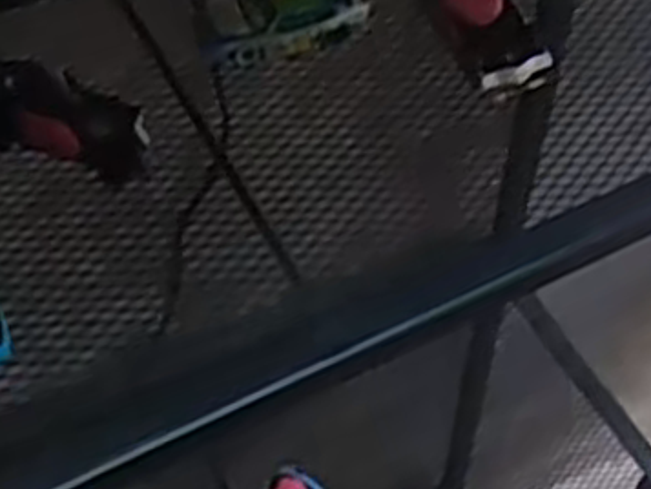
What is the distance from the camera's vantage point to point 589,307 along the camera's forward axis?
1.352 meters

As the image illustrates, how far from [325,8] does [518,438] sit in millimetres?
950

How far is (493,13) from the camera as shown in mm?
526

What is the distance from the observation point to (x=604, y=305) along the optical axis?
1.342 meters

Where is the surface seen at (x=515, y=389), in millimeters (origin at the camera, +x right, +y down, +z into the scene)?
(216, 165, 1385)

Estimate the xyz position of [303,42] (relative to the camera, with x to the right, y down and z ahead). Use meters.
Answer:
(-0.009, -0.085, 0.529)

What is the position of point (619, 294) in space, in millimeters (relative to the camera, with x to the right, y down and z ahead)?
(321, 54, 1330)

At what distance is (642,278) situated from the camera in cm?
130.6

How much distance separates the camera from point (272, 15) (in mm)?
523

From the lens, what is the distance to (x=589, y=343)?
1.368m

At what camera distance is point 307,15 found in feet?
1.733

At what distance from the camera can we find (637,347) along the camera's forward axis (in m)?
1.351

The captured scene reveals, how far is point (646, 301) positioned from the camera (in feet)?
4.329
